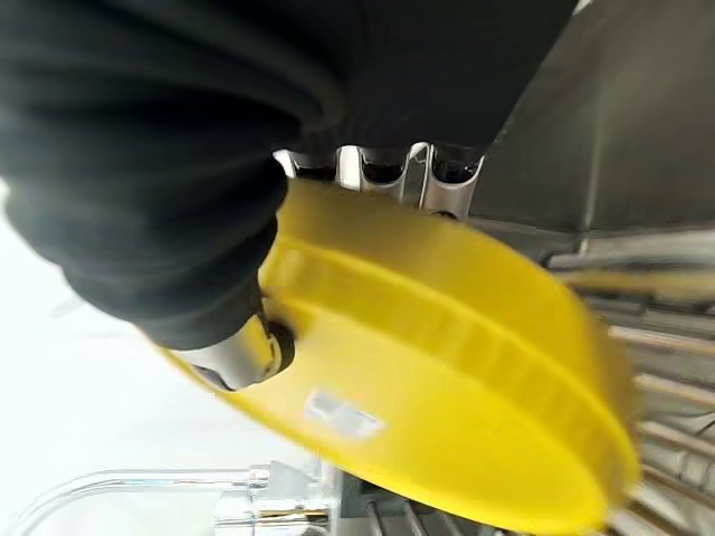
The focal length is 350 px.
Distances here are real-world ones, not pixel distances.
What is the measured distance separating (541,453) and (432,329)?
0.200 feet

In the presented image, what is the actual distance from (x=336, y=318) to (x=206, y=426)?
0.443 m

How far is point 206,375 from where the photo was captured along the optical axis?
0.092m

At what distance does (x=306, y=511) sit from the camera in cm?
33.4

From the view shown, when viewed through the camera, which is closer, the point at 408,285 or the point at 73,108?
the point at 73,108

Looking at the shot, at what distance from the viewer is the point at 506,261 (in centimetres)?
10.7

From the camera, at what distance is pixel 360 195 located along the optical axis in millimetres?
105

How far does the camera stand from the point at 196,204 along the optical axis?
51 mm

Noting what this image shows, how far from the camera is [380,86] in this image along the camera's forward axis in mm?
66

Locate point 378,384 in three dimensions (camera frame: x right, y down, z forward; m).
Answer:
(0.014, 0.034, 0.126)

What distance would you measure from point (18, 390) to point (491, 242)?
556mm

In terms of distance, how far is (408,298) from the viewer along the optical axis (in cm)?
9.5

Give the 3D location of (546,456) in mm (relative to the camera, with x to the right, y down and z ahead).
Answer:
(67, 54, 114)

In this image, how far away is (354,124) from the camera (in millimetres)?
79

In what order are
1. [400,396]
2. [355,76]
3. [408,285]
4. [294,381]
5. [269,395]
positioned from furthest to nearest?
[269,395] → [294,381] → [400,396] → [408,285] → [355,76]

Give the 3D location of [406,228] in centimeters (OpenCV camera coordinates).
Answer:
(1.9, -1.7, 10.0)

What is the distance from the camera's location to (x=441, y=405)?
0.121m

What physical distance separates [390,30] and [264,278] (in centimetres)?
6.7

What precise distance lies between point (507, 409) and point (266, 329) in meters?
0.073

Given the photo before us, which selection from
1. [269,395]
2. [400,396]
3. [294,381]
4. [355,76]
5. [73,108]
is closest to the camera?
[73,108]

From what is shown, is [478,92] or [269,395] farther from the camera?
[269,395]

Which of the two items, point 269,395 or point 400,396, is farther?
point 269,395
